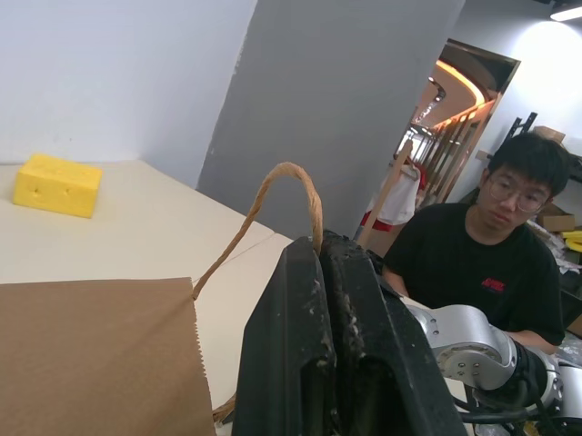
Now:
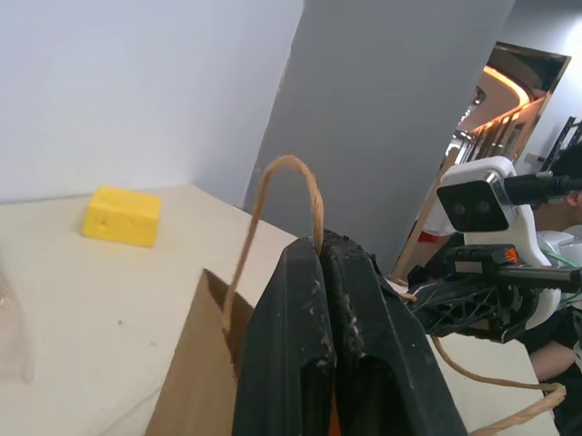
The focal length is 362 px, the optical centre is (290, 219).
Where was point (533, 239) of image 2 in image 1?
moved
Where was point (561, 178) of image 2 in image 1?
moved
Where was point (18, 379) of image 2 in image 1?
out of view
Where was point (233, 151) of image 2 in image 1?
[186, 130]
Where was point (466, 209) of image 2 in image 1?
moved
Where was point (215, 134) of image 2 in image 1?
[167, 111]
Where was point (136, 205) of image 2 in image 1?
[74, 175]
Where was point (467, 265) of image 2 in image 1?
moved
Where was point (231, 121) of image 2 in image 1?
[184, 99]
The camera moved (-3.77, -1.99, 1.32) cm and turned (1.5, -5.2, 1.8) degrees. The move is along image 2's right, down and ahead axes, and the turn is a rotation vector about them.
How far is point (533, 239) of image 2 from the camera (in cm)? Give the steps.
In image 1: it moved, so can't triangulate
Depth by eye ~ 21.7 cm
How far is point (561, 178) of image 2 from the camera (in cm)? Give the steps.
In image 1: it moved, so can't triangulate
Depth by eye ~ 19.6 cm
